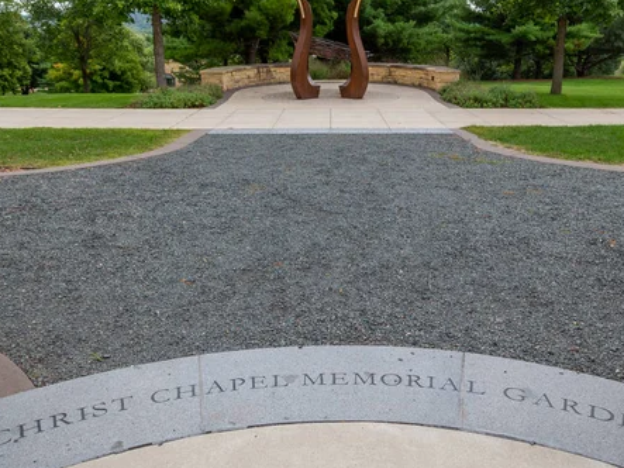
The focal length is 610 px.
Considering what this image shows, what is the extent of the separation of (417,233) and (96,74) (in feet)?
113

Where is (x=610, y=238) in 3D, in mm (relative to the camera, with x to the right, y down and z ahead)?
(2648, 44, 5377)

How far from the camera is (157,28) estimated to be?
16.1 m

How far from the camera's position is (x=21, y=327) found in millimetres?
3974

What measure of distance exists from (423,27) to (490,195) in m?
20.4

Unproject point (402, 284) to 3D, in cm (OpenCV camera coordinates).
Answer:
(67, 37, 457)

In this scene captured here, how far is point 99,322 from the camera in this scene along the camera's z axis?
4.03 metres

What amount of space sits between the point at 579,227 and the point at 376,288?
2.39 metres

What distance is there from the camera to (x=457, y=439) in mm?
2803

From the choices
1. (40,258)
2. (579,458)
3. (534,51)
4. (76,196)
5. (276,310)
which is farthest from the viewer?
(534,51)

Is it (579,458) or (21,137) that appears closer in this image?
(579,458)

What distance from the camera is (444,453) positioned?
2.71 metres

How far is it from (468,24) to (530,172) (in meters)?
19.9

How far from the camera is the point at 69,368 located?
349cm

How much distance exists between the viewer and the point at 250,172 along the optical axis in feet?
25.9

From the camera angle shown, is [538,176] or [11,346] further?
[538,176]

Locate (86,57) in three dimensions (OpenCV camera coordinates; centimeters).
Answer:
(-1145, -899, 3147)

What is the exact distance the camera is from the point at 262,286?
14.9ft

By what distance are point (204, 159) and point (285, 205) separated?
258cm

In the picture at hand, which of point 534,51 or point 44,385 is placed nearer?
point 44,385

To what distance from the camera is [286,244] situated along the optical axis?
17.6ft

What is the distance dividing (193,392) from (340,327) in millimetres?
1099

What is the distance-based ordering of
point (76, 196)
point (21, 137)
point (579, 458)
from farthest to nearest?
point (21, 137) > point (76, 196) > point (579, 458)
